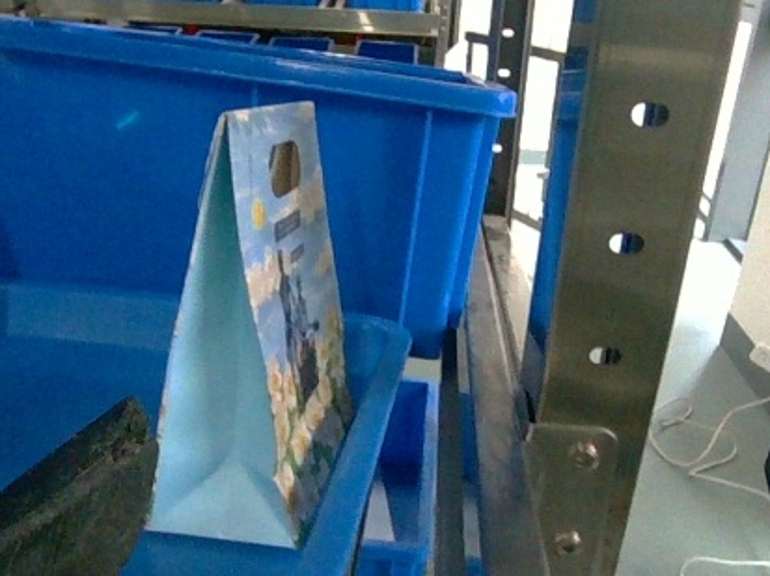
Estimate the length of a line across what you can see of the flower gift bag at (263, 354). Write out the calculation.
Physical span ≈ 17.0 cm
Endpoints: (240, 541), (294, 104)
Apparent span = √((294 - 240)² + (541 - 104)²) = 440 px
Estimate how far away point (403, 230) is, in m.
0.44
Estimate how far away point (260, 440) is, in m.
0.26
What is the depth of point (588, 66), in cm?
26.2
